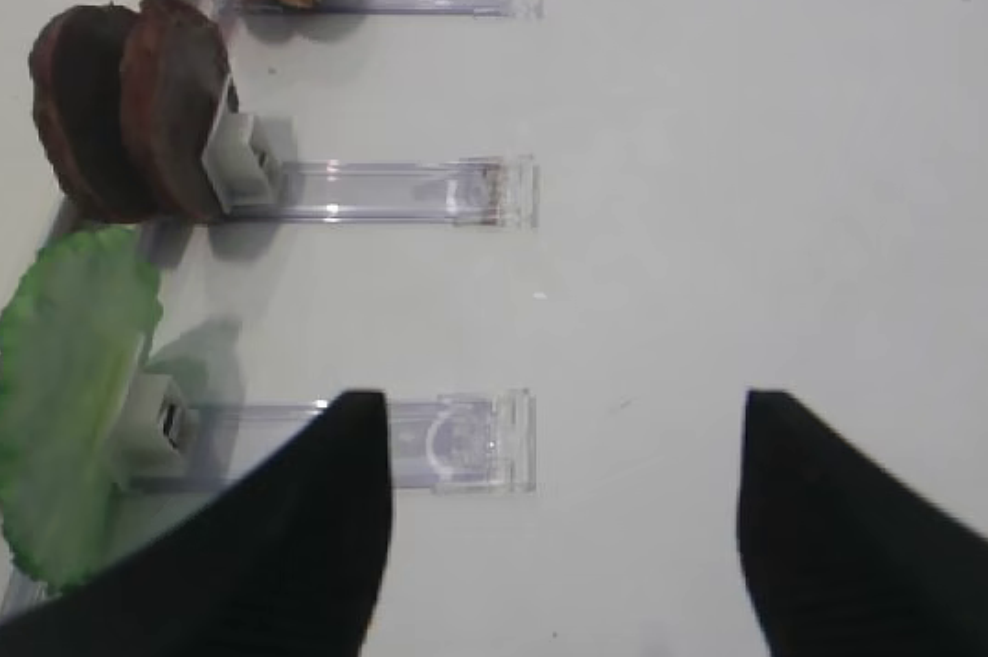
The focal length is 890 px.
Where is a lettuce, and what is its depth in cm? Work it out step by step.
Location: (67, 384)
Edge pixels: (21, 567), (100, 227)
Size in the image = sqrt((100 - 21)^2 + (567 - 227)^2) = 349 px
True size: about 10.8 cm
Depth = focal length * true size / size in the image = 890 * 10.8 / 349 = 27.5 cm
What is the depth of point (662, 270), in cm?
39.3
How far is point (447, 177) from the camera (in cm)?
42.4
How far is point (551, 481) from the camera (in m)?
0.334
